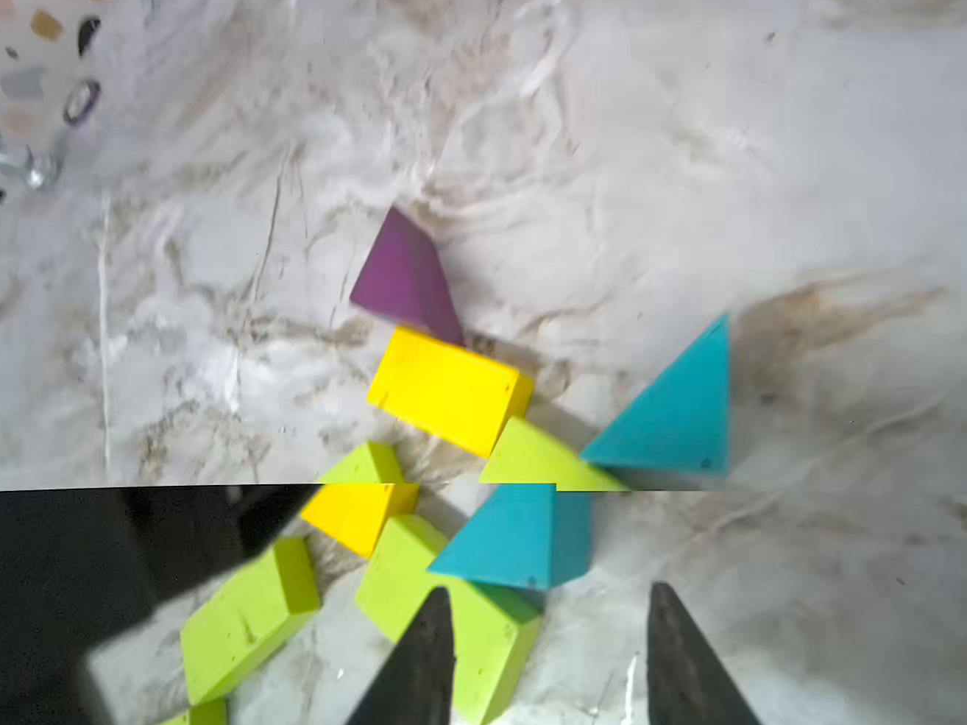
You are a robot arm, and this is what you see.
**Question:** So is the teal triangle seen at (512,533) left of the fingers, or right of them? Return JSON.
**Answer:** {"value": "left"}

